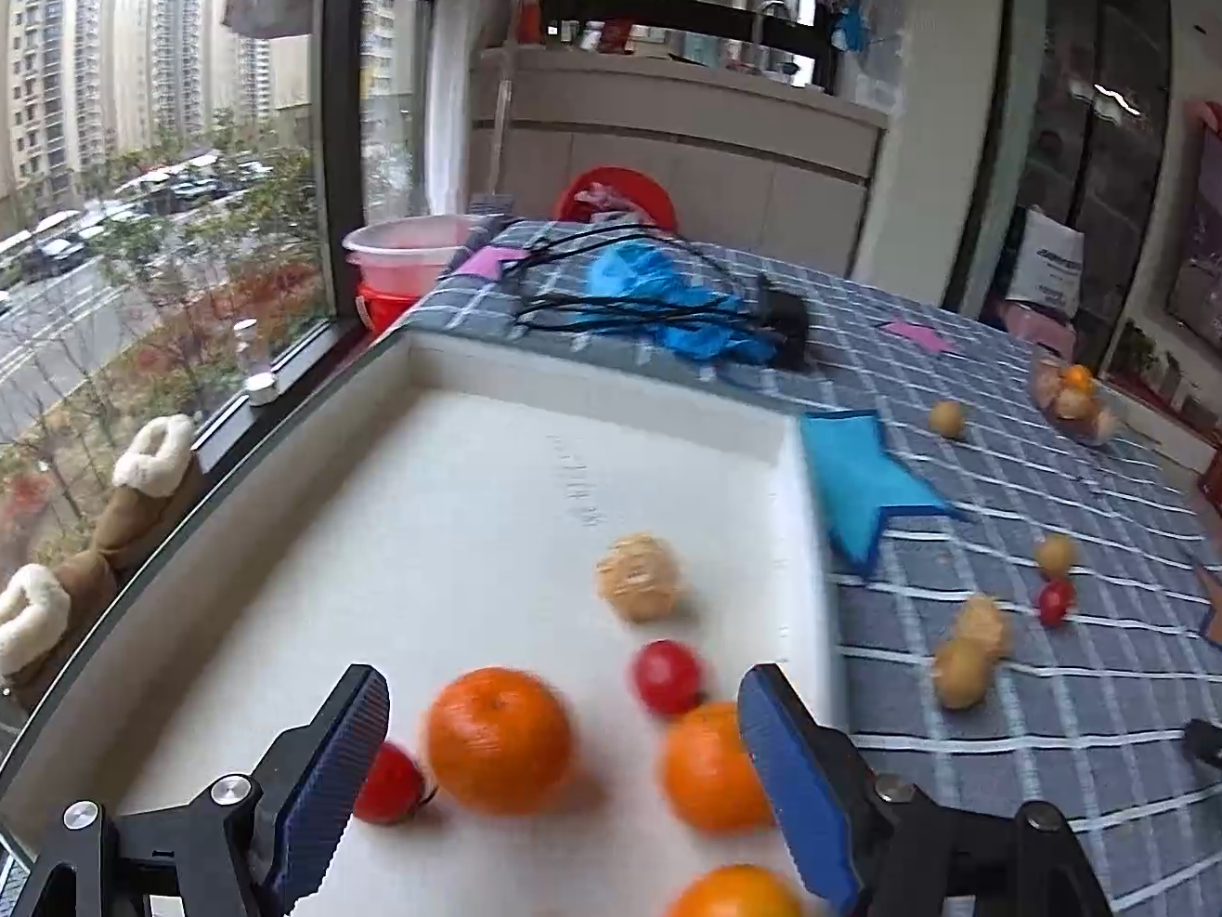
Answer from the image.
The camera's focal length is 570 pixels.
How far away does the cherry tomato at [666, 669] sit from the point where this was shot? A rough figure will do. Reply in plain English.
The depth is 6 in.
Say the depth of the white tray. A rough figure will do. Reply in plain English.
The camera is 9 in from the white tray.
